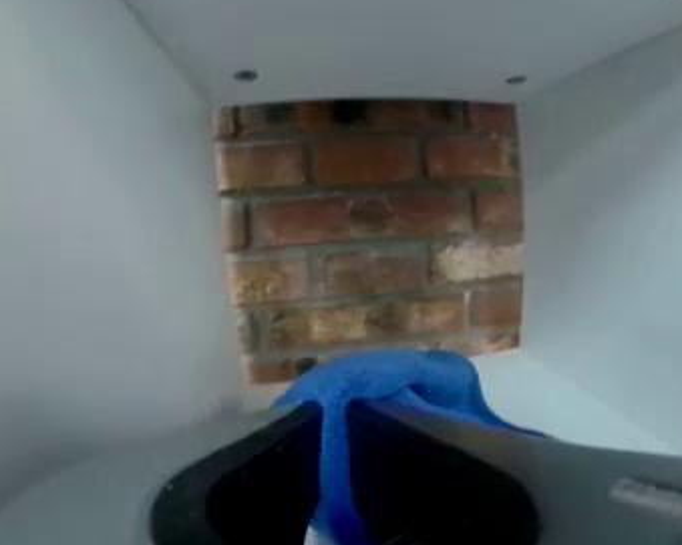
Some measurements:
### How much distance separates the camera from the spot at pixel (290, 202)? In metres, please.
0.306 m

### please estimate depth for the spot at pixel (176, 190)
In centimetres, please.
14.3 cm

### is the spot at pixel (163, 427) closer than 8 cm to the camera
no

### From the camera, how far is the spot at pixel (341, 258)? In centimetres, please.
32.2 cm

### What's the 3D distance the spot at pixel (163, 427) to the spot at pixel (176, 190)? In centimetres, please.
11.5 cm

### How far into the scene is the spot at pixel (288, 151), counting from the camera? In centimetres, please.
29.6 cm

